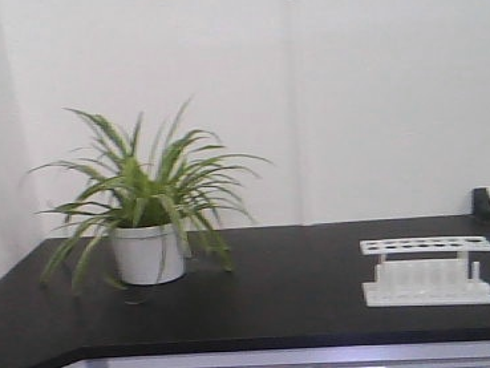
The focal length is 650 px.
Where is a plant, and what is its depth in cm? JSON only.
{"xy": [186, 181], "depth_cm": 137.5}
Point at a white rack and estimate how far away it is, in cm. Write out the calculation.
Pixel: (429, 280)
Endpoints: (427, 238), (429, 304)
Size in pixels = sqrt((429 - 427)^2 + (304 - 238)^2) = 66 px
Physical size ≈ 12.0 cm
Depth = focal length * physical size / size in pixels = 650 * 12.0 / 66 = 118.2 cm
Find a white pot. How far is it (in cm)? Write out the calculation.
Pixel: (149, 251)
Endpoints: (115, 258), (181, 252)
Size in pixels = sqrt((181 - 115)^2 + (258 - 252)^2) = 66 px
Physical size ≈ 13.8 cm
Depth = focal length * physical size / size in pixels = 650 * 13.8 / 66 = 135.9 cm
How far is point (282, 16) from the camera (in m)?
1.605
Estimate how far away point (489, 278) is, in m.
1.261
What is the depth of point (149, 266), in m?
1.356
